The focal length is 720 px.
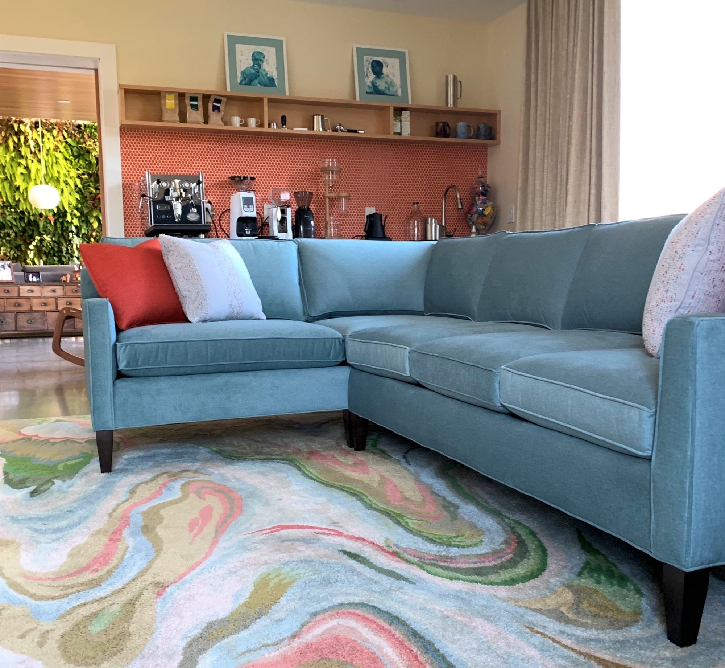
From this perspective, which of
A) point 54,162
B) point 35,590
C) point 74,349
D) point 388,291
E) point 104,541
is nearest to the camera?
point 35,590

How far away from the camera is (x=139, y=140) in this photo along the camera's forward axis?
16.3 feet

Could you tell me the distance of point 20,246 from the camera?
9.15 metres

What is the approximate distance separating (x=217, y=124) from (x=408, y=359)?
131 inches

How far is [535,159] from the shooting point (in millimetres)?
4922

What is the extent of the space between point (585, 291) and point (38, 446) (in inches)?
82.1

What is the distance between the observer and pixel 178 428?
2.99 meters

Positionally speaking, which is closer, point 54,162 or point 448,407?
point 448,407

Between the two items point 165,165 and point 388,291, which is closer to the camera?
point 388,291

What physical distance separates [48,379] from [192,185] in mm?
1564

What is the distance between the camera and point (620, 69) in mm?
4180

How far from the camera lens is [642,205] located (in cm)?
415

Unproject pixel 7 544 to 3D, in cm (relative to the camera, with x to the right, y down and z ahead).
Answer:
(-86, 51, 174)

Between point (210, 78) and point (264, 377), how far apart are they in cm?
327

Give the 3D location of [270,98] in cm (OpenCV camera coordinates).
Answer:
(-64, -164, 502)

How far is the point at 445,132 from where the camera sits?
548 cm

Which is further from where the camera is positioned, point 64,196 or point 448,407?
point 64,196

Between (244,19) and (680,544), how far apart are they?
4.87 meters

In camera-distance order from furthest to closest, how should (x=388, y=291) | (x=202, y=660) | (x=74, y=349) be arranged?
(x=74, y=349) → (x=388, y=291) → (x=202, y=660)

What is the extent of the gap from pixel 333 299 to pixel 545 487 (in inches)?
67.9

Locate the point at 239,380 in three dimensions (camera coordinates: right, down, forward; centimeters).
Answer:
(-43, 16, 250)

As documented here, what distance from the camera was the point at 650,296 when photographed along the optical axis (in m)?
1.74

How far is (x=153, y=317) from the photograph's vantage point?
2672 millimetres
